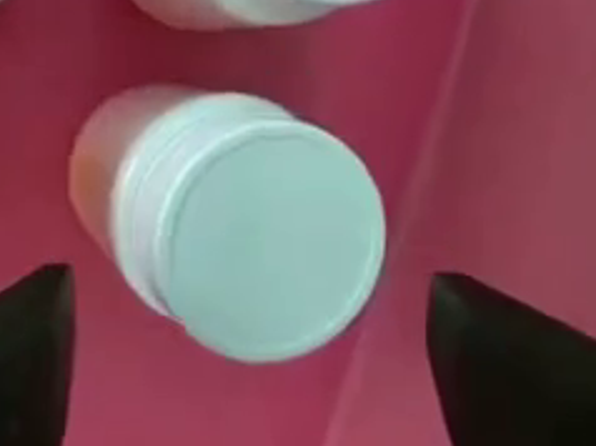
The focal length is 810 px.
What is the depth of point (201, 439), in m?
0.203
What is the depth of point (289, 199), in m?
0.118
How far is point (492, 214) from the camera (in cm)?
21.4
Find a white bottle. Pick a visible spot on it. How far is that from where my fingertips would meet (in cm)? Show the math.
Where the fingertips would meet: at (266, 314), depth ≈ 11.0 cm
White bottle: at (226, 199), depth ≈ 11.6 cm
Forward = object depth - fingertip depth = 11.6 - 11.0 = 0.6 cm
Right of the fingertips ≈ -0.5 cm
Down from the fingertips ≈ -1.5 cm
Total distance = √(forward² + right² + down²) = √(0.6² + (-0.5)² + (-1.5)²) = 1.7 cm
